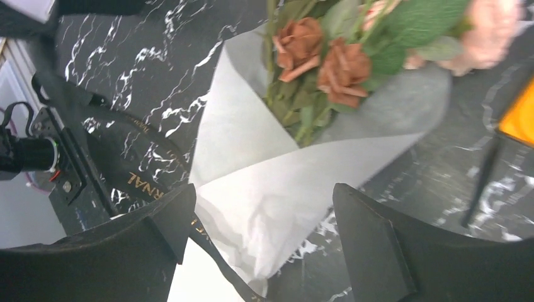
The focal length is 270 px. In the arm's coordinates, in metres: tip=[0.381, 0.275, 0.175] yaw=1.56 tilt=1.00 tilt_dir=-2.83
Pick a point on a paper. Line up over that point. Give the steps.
Paper: at (240, 204)
Going straight down, the gripper lands at: (329, 177)
Gap right in the image: about -0.072 m
Gap up in the image: about -0.024 m
Image right, in the arm's axes = (cos(yaw), sin(yaw)) = (cos(1.56), sin(1.56)) = (0.011, 1.000)
Image up, in the arm's axes = (-sin(yaw), cos(yaw)) = (-1.000, 0.011)
Move = gap right * image right + gap up * image up = -0.072 * (0.011, 1.000) + (-0.024) * (-1.000, 0.011) = (0.023, -0.072) m
Goal = tip + move = (0.381, 0.275) + (0.023, -0.072) = (0.404, 0.203) m
Distance to move = sqrt(0.023^2 + (-0.072)^2) = 0.076 m
Lined up before the move (within 0.02 m)? 0.076 >= 0.02, so no
